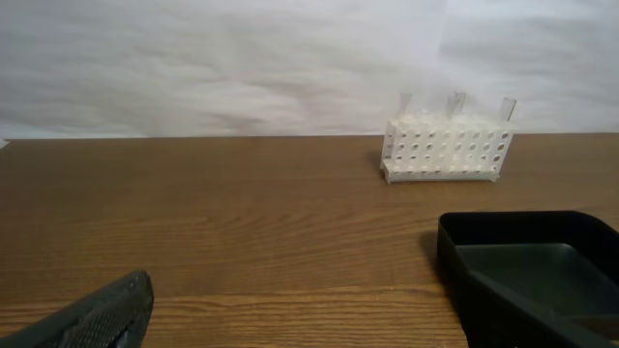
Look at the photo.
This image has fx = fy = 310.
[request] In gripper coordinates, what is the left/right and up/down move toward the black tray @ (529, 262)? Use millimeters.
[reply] Right: 241 millimeters, then down: 162 millimeters
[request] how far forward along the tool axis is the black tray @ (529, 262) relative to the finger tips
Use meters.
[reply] About 0.197 meters
